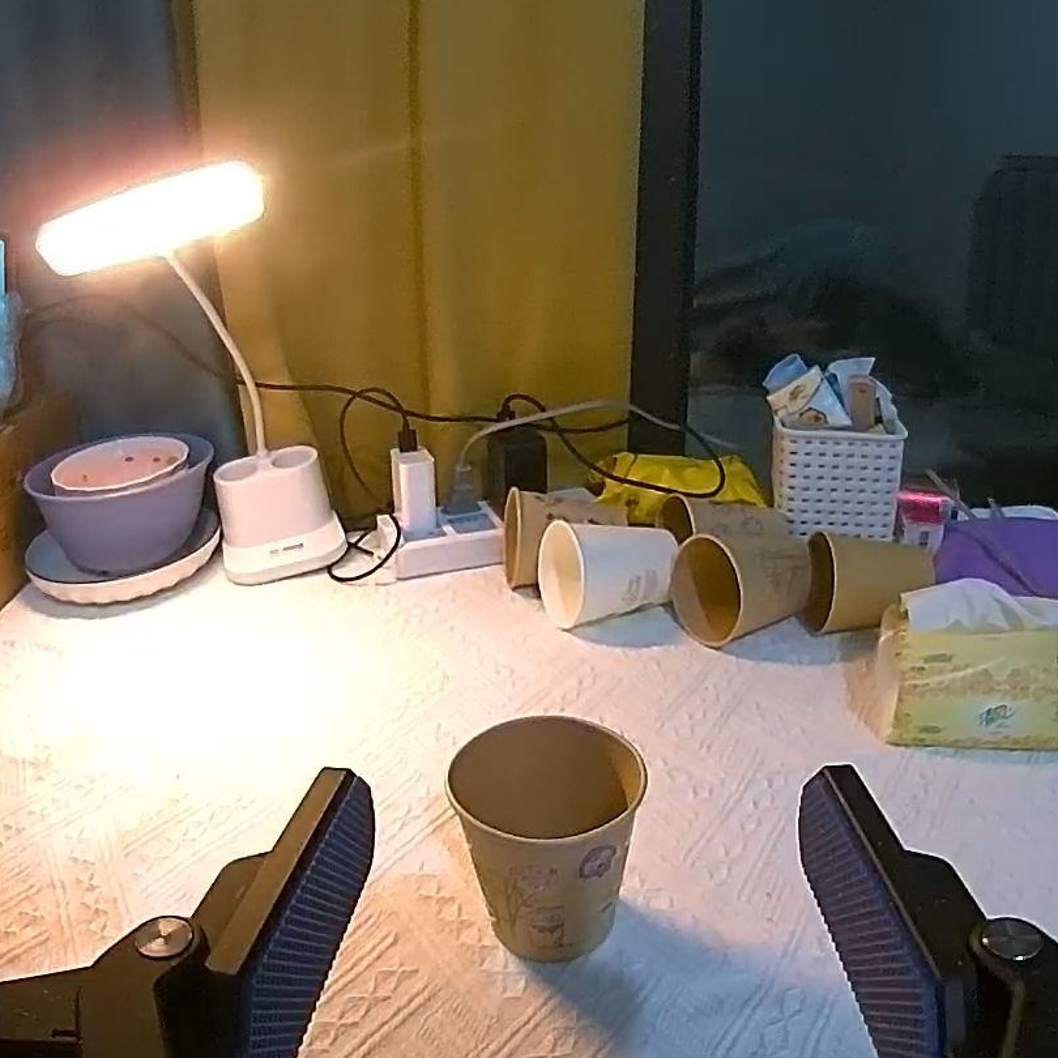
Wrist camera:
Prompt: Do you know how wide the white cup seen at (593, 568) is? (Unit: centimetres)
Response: 6.0 centimetres

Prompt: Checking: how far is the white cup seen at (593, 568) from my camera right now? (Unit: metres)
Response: 0.517 metres

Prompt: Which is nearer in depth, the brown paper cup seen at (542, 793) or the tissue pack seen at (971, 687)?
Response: the brown paper cup

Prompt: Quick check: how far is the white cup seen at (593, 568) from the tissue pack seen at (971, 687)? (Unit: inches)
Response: 9.6 inches

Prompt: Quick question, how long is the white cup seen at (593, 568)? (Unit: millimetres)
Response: 90 millimetres

